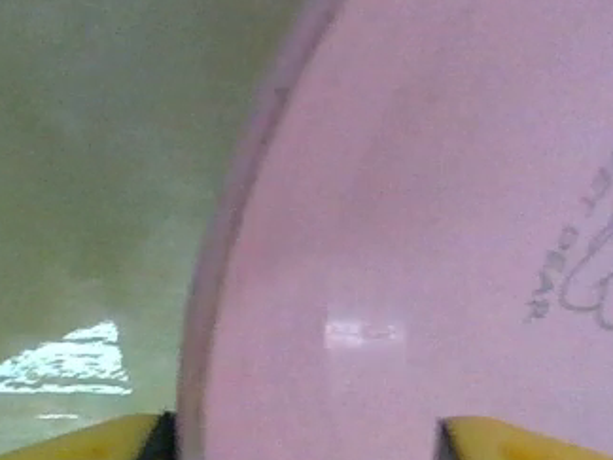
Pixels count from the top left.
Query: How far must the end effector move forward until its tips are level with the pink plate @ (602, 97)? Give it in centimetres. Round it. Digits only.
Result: 4
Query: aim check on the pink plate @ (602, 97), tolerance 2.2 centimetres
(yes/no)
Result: no
